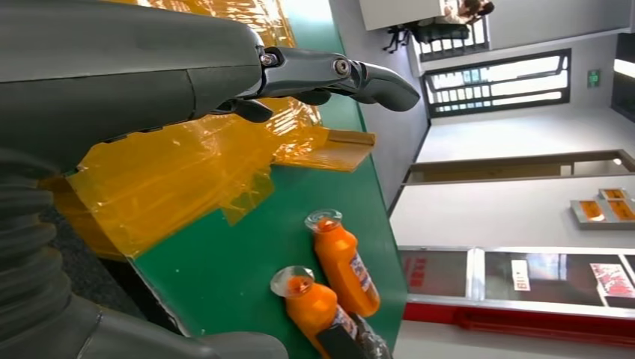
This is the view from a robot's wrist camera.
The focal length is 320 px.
Prompt: What's the depth of point (x=316, y=320) in this frame? Roughly is fine. Reply in plain English.
Response: The range from the camera to point (x=316, y=320) is 48 cm.

